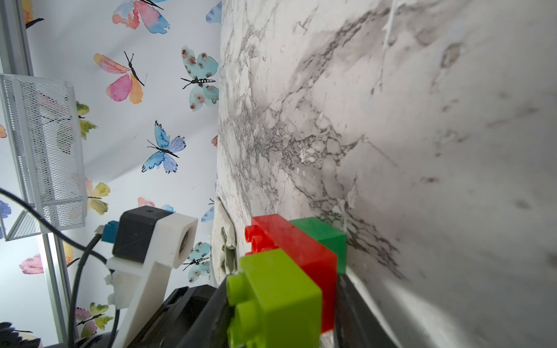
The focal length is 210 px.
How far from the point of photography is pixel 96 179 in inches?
23.54

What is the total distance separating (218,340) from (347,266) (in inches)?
2.70

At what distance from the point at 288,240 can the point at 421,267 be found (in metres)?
0.054

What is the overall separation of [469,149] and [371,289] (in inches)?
2.66

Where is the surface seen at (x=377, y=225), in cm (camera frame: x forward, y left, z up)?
(9.2, -4.4, -2.1)

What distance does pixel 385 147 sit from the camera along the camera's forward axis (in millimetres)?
87

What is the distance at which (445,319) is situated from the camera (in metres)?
0.068

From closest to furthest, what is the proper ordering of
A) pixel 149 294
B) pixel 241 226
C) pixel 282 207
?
1. pixel 149 294
2. pixel 282 207
3. pixel 241 226

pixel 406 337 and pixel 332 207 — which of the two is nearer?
pixel 406 337

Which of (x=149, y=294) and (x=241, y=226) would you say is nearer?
(x=149, y=294)

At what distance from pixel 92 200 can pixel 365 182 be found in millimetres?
784

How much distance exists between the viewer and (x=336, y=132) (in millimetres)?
115

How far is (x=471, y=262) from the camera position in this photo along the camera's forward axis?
61 mm

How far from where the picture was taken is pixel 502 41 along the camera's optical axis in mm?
53

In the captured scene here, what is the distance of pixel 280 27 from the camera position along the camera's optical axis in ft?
0.593

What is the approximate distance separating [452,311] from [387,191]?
0.041 meters

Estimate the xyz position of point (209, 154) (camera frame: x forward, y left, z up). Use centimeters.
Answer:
(66.8, 22.1, 5.8)

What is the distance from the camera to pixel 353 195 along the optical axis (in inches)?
4.11

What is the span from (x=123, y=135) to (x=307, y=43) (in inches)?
24.99

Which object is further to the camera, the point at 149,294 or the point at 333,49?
the point at 149,294

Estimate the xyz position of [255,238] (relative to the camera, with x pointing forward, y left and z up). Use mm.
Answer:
(111, 12, -32)

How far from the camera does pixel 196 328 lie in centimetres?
6.7

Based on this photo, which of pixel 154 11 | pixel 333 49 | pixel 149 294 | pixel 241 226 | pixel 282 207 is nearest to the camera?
pixel 333 49
